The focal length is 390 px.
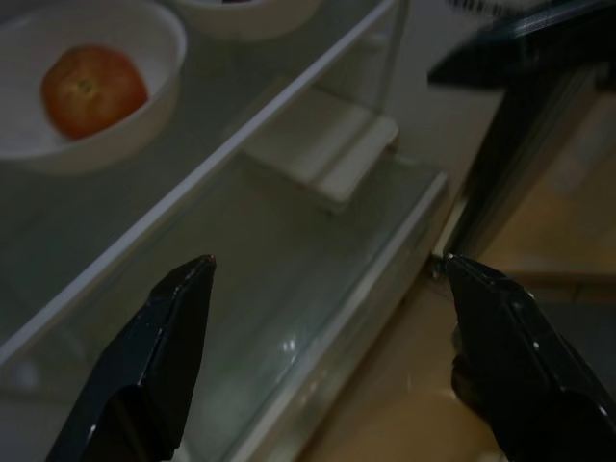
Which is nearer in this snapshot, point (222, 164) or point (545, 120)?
point (222, 164)

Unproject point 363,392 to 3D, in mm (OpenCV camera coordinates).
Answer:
(91, 281, 660)

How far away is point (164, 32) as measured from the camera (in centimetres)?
26.3

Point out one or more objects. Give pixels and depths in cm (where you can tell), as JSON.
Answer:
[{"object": "glass shelf", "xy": [240, 143]}, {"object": "white bowl", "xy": [165, 39]}, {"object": "red-orange fruit", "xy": [92, 89], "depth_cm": 23.2}]

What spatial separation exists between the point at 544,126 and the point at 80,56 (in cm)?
40.5

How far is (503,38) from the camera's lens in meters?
0.148

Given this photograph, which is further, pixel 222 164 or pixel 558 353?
pixel 222 164

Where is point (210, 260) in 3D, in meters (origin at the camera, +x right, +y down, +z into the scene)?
(-0.027, 0.008, 0.103)

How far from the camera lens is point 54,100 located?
0.757 ft

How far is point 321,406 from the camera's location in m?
0.557

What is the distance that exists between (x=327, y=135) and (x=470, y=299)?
17.07 inches

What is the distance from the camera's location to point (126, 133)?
22.8 cm

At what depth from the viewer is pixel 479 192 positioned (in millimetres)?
542

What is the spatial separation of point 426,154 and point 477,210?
0.117 meters

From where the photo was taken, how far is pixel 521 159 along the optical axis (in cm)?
42.8

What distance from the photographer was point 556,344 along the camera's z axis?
6.9 cm

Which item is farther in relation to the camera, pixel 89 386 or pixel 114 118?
pixel 114 118

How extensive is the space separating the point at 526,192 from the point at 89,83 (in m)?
0.477
